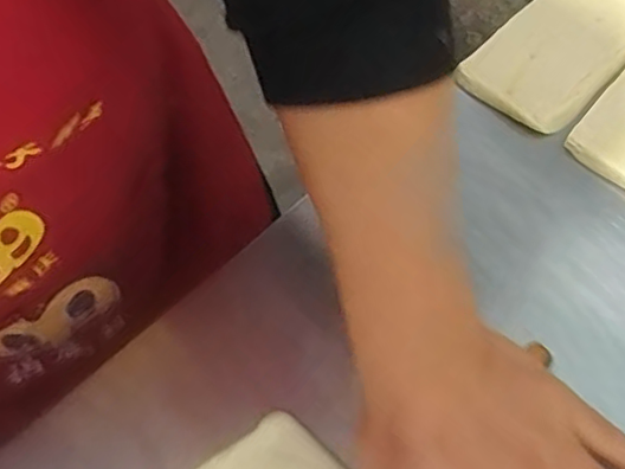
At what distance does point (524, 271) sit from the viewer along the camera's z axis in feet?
1.320

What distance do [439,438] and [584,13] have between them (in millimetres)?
342

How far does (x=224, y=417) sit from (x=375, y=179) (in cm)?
30.4

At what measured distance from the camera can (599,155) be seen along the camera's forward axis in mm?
412

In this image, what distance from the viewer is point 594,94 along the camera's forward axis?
43.6 cm

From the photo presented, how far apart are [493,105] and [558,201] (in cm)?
8.8

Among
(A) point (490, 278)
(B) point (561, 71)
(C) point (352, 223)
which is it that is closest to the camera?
(C) point (352, 223)

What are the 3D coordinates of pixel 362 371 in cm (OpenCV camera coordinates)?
(2.6, 6.2, 32.0)

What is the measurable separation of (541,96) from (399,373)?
0.234 meters

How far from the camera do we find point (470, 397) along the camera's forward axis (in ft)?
1.017

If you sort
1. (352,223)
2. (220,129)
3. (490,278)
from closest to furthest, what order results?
1. (352,223)
2. (490,278)
3. (220,129)

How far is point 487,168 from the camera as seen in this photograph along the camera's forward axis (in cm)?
43.4

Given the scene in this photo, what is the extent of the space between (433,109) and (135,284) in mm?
381

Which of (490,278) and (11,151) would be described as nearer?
(11,151)

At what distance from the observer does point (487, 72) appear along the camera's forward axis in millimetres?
464

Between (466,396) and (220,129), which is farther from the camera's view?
(220,129)

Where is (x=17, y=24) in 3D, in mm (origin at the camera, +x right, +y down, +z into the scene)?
(-102, -76, 264)

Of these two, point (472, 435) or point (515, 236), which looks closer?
point (472, 435)

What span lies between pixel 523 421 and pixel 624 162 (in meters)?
0.193

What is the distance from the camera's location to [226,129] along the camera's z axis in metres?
0.662

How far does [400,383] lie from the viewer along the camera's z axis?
0.315 meters

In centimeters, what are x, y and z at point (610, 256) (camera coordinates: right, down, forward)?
(18.6, 1.5, 39.4)

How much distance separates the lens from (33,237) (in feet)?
1.325
